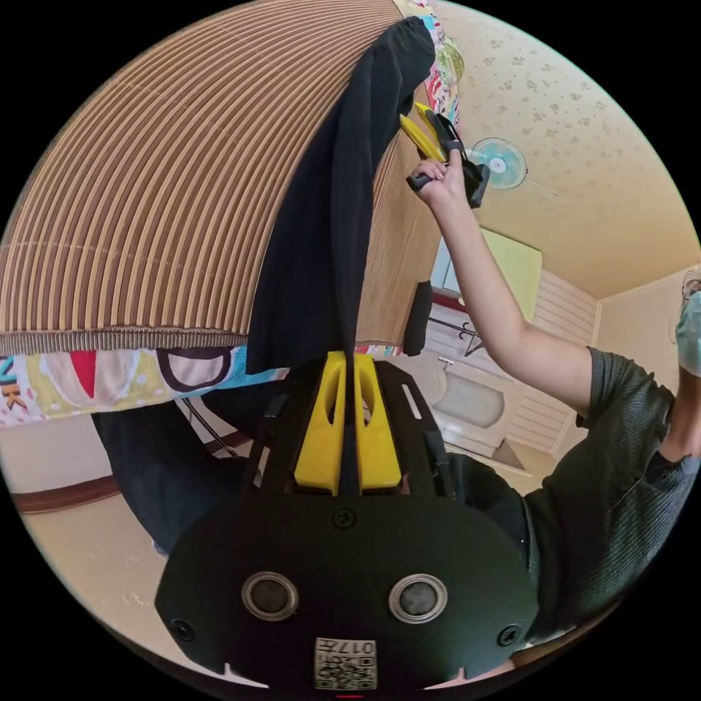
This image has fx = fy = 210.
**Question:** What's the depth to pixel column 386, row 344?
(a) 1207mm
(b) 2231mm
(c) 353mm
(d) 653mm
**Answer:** (d)

